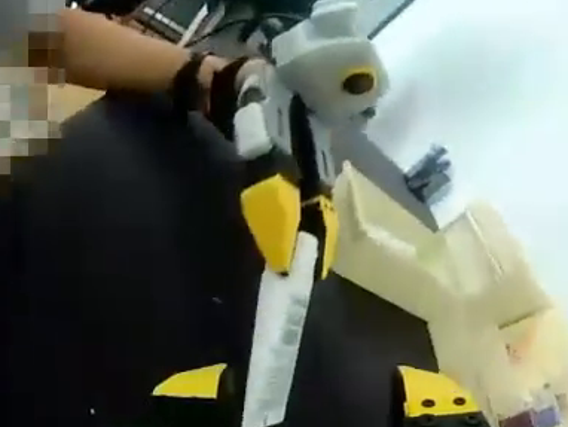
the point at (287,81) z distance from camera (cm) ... 19.8
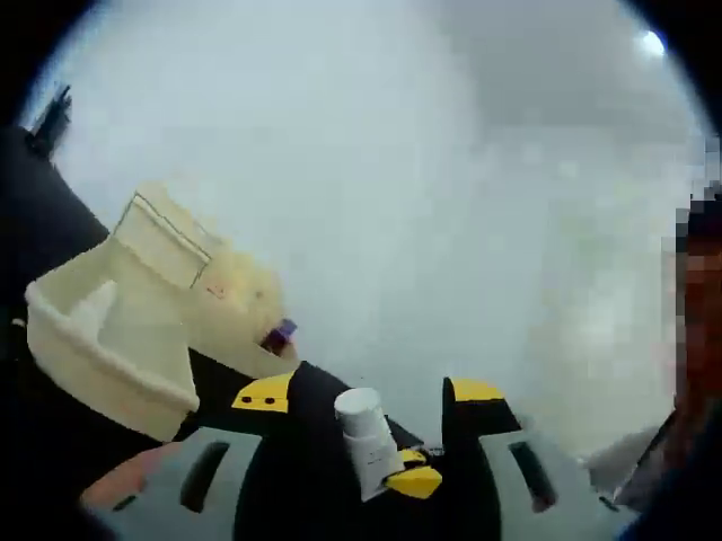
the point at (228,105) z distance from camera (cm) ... 36.0
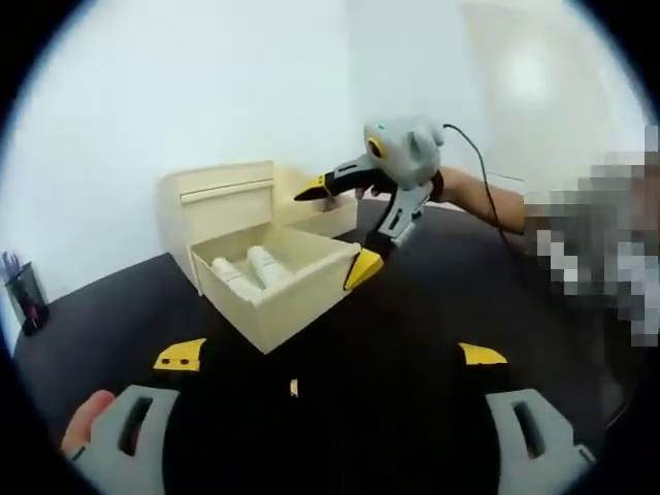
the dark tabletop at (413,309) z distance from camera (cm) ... 20.3
